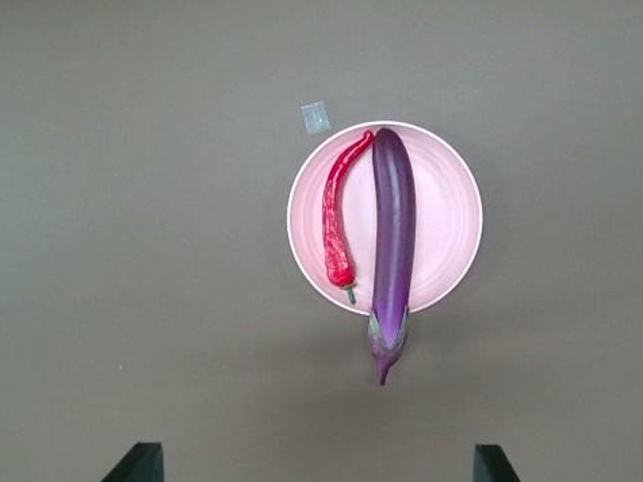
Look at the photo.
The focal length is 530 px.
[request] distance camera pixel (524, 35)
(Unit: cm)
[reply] about 52.9 centimeters
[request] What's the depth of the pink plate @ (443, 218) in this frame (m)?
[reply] about 0.542 meters
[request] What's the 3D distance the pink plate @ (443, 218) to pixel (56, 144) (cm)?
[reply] about 42.4 centimeters
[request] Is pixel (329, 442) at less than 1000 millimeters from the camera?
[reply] yes
